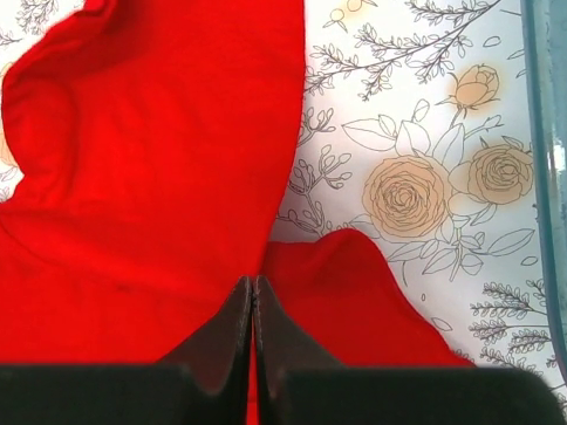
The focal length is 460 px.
Need depth of the spot at (102,350) from the camera. Measure in meters. Format: JSON
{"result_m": 0.266}
Along the viewing direction, how far away is the spot at (60,247) (meters)? Format: JSON
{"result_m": 0.261}
Estimate the true distance between the spot at (60,247) and the spot at (102,312). Measure in meters. Format: JSON
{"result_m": 0.045}
Which of the two, the spot at (210,235) or the spot at (533,84), is further from the camera? Format: JSON
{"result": "spot at (210,235)"}
How far does the spot at (148,163) lie from the point of view of this shot (meters)? Format: JSON
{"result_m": 0.250}
Is the spot at (131,141) more distant from the camera than 0.18 m? Format: JSON
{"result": true}
